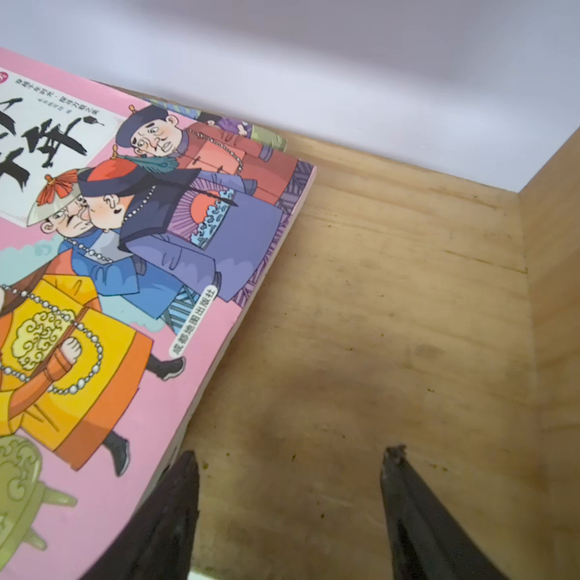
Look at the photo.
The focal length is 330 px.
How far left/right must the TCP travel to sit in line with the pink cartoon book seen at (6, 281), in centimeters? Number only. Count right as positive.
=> -11.6
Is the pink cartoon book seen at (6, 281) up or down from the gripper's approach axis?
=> up
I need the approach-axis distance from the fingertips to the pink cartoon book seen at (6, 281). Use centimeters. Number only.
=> 5.6
